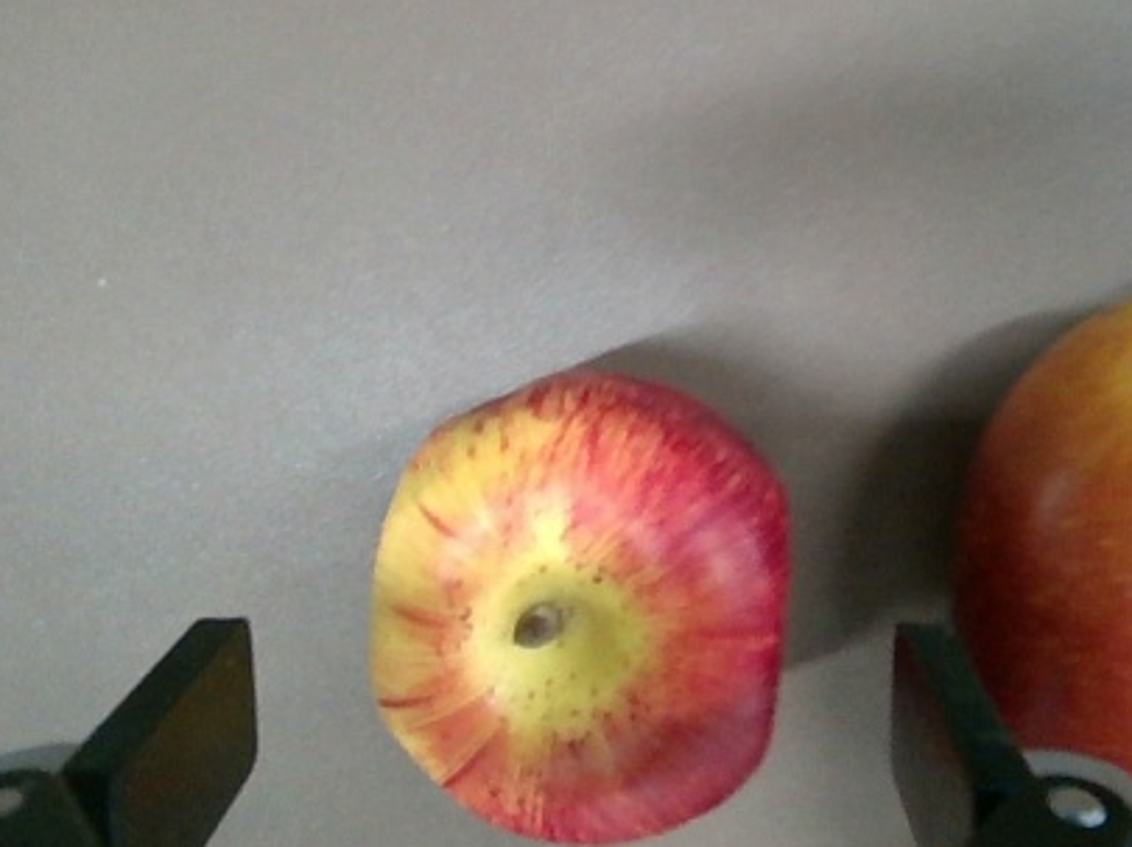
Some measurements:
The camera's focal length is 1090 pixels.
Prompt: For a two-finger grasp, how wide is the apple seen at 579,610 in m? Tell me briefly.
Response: 0.060 m or so.

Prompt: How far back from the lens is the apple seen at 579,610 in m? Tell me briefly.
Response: I'd estimate 0.155 m.

